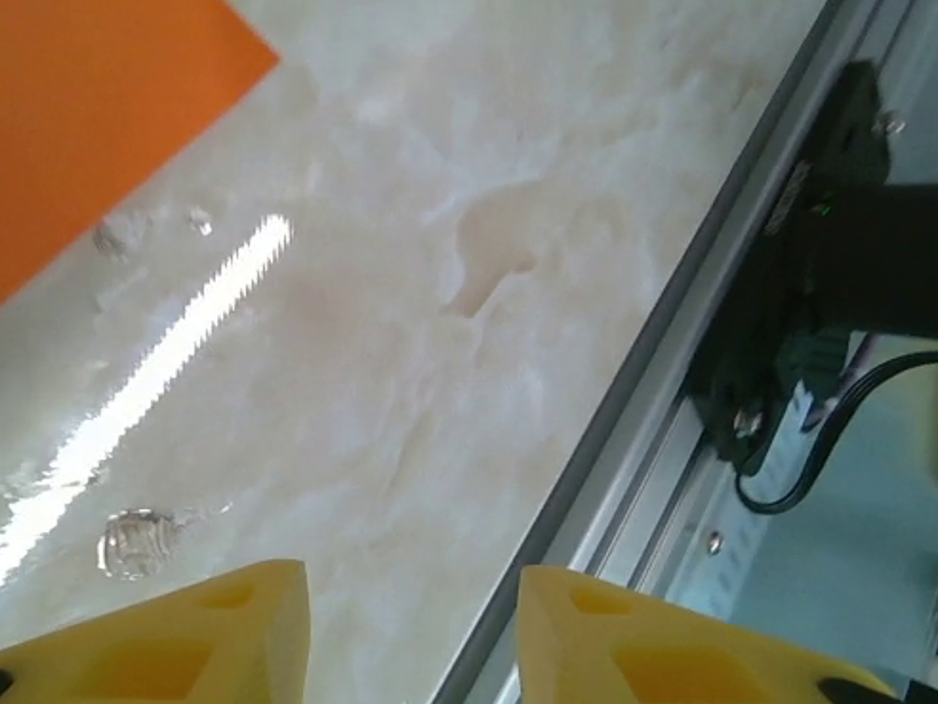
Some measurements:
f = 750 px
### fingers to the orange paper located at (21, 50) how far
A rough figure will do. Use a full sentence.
The orange paper located at (21, 50) sits 4 in from the gripper's fingertips.

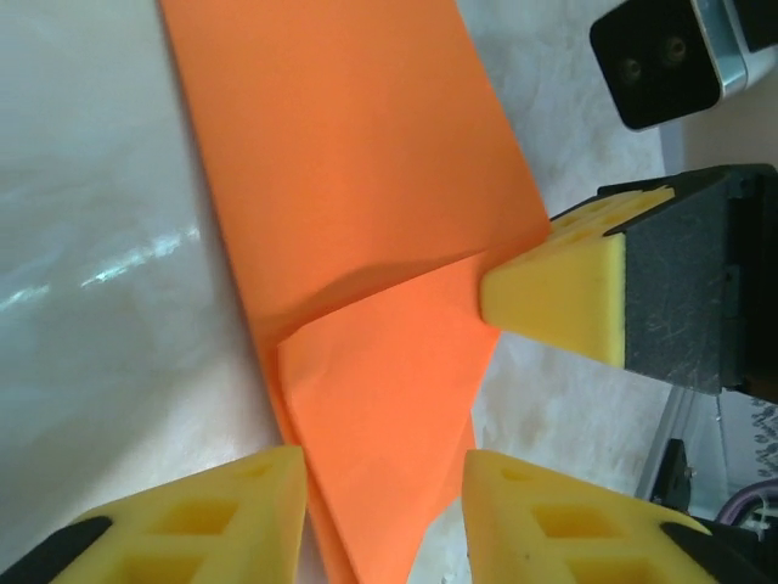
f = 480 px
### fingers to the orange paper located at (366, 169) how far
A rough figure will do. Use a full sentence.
The orange paper located at (366, 169) sits 3 in from the gripper's fingertips.

